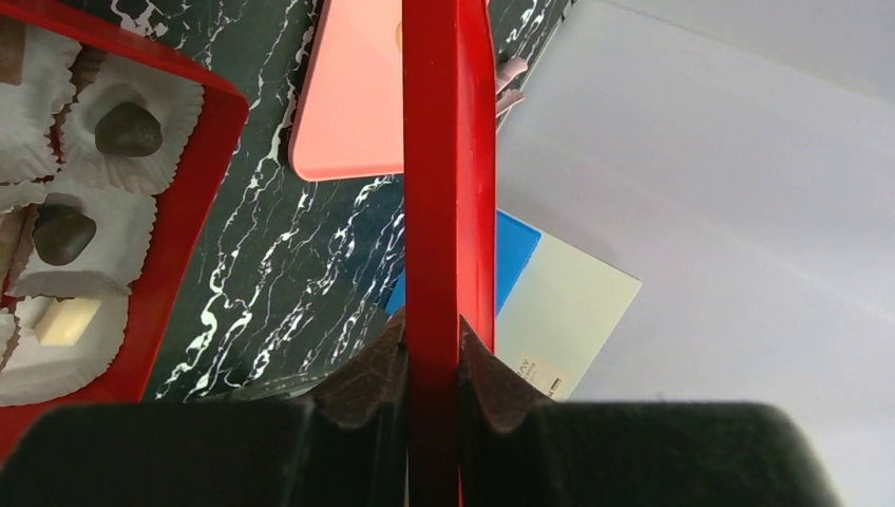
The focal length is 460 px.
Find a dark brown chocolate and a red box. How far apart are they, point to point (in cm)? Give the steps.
Dark brown chocolate: at (129, 127), depth ≈ 25.2 cm
Red box: at (185, 201), depth ≈ 28.7 cm
Difference in the image plane ≈ 3.9 cm
Depth difference = 28.7 − 25.2 = 3.5 cm
Distance = √(difference in the image plane² + depth difference²) = √(3.9² + 3.5²) = 5.2 cm
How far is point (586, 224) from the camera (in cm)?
73.9
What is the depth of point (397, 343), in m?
0.104
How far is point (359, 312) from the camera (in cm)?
67.3
